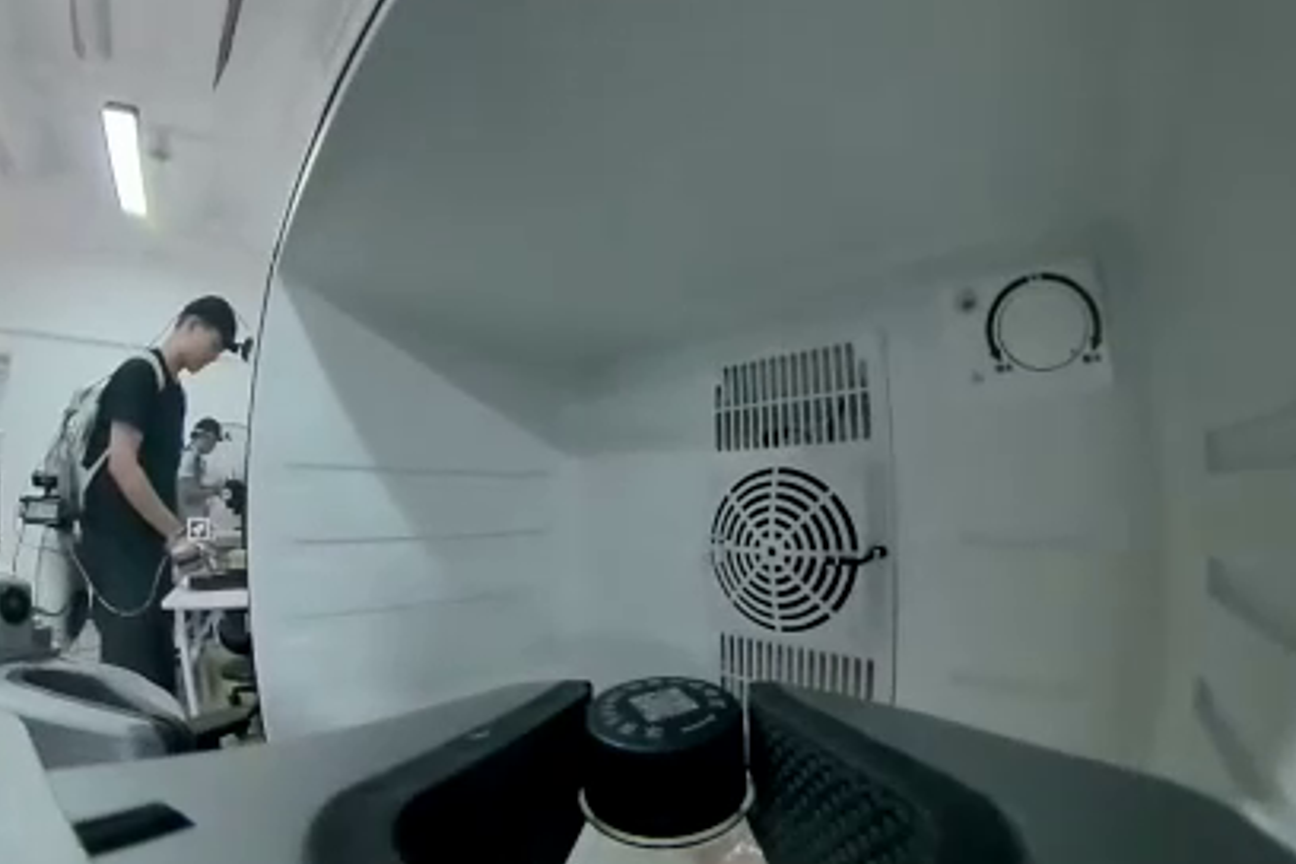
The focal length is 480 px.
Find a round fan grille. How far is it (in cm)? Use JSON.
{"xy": [792, 547], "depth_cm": 23.1}
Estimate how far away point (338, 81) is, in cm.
11.3
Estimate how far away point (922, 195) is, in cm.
14.7
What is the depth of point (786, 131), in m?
0.127
